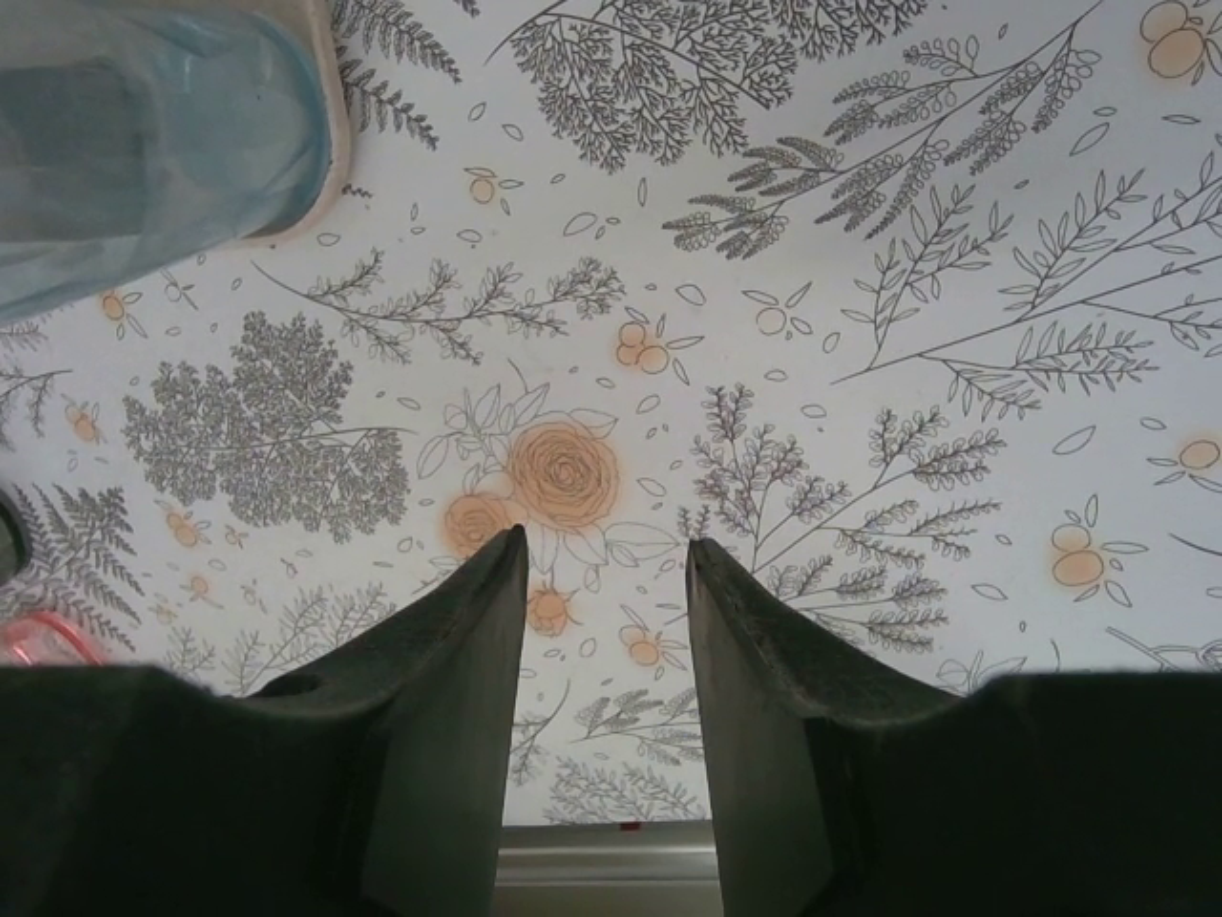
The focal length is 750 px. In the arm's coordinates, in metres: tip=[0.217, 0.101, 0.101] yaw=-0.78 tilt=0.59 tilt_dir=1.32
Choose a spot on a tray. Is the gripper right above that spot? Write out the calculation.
Tray: at (337, 115)
Going straight down, the gripper lands at: (706, 415)
Error right in the image ≈ -0.109 m
Error up in the image ≈ 0.085 m
Image right, in the arm's axes = (cos(yaw), sin(yaw)) = (cos(-0.78), sin(-0.78)) = (0.711, -0.703)
Image up, in the arm's axes = (-sin(yaw), cos(yaw)) = (0.703, 0.711)
Move = error right · image right + error up · image up = -0.109 · (0.711, -0.703) + 0.085 · (0.703, 0.711) = (-0.018, 0.137) m
Goal = tip + move = (0.217, 0.101) + (-0.018, 0.137) = (0.199, 0.238) m
Length of the move = √((-0.018)² + 0.137²) = 0.138 m
Lined up (within 0.02 m)? 0.138 ≥ 0.02, so no
